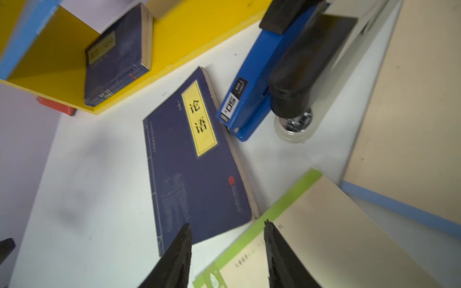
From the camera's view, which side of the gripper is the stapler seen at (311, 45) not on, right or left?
left

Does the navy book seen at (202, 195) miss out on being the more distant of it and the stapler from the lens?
no

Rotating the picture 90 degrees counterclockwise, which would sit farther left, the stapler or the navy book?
the stapler

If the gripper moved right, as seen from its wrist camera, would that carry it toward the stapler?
yes

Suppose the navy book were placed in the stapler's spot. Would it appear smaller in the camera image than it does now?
no

